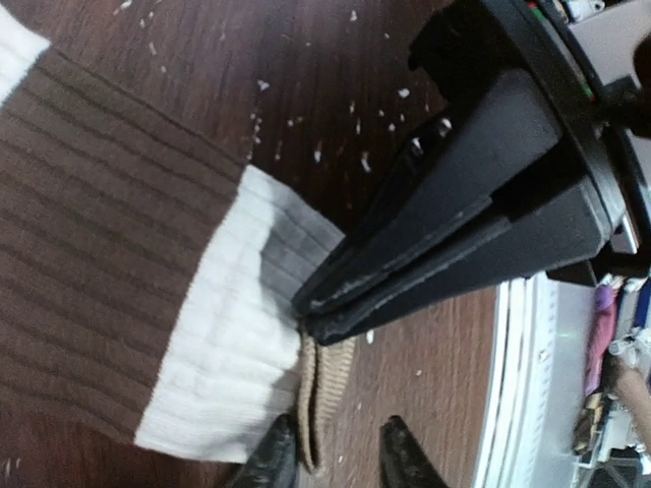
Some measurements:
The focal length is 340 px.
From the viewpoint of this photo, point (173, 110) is 78 mm away.
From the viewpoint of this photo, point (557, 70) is 61 mm away.
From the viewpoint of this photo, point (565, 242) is 68 mm away.
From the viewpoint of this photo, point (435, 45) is 94 mm away.
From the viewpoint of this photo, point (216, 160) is 85 mm away.
